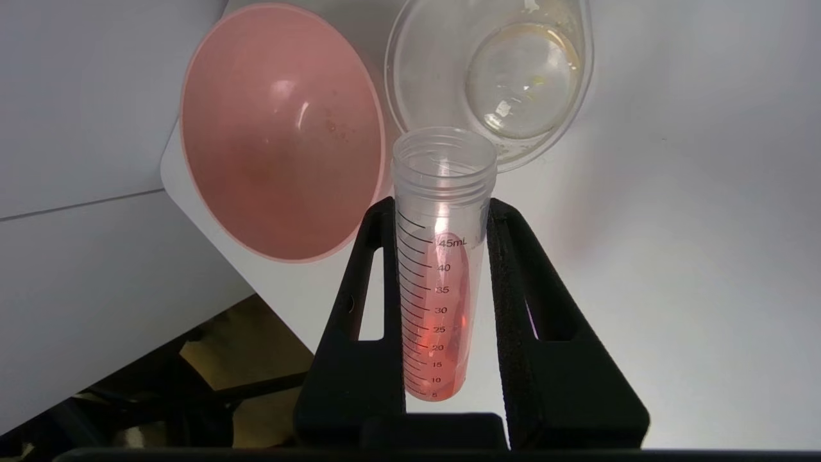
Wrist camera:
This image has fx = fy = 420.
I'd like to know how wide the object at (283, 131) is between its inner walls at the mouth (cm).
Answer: 13.9 cm.
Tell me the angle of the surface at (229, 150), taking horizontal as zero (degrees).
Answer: 69 deg.
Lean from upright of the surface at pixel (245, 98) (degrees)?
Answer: 24 deg.
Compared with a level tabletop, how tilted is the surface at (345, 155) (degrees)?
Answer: 4 deg.
